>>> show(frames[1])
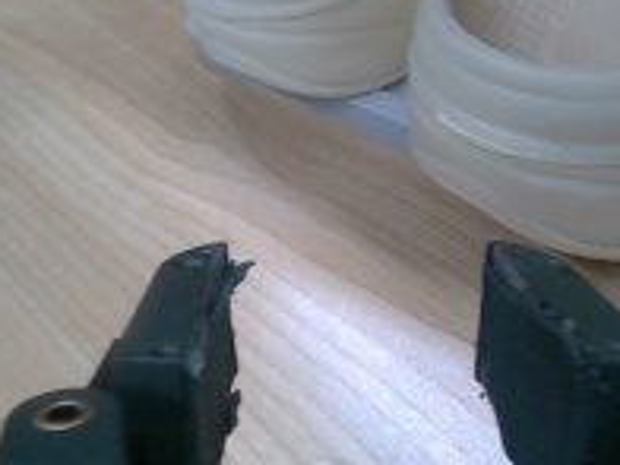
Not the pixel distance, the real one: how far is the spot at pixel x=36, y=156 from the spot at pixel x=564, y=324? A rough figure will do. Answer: Around 221 millimetres
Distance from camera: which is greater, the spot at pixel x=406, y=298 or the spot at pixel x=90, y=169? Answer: The spot at pixel x=90, y=169
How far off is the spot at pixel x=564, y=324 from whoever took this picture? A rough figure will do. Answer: Around 79 millimetres
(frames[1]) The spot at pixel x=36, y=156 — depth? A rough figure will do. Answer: Around 253 millimetres
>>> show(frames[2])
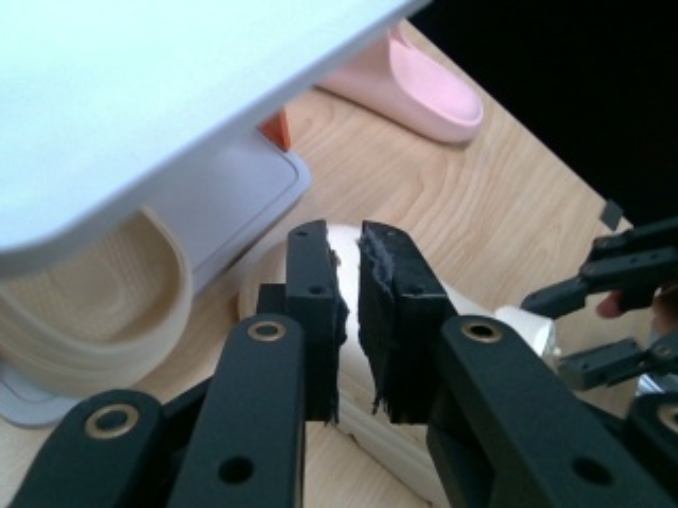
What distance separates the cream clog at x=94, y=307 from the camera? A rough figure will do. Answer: Around 198 millimetres
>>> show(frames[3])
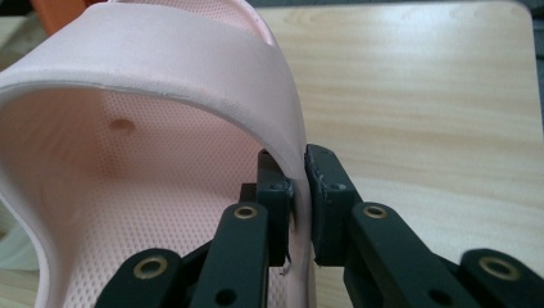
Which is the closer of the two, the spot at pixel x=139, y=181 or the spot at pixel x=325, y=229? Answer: The spot at pixel x=325, y=229
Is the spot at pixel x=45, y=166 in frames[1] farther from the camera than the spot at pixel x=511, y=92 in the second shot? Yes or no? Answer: No
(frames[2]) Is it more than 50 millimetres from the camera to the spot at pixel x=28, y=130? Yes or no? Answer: Yes
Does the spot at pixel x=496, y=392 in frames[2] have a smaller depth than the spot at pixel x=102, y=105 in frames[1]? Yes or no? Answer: Yes
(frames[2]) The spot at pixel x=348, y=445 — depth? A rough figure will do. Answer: Around 265 millimetres
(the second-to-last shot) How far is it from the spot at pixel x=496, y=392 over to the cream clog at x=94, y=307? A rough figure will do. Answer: Around 189 millimetres
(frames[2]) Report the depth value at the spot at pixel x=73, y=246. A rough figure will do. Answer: Around 86 millimetres
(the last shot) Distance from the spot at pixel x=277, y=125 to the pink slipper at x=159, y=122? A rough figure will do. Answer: Around 123 millimetres
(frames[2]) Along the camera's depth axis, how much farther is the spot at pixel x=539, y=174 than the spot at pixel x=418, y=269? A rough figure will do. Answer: Around 412 millimetres
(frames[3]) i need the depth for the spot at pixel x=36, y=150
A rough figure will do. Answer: Around 118 millimetres
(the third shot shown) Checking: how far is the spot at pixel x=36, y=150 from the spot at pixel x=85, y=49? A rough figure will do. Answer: Around 69 millimetres
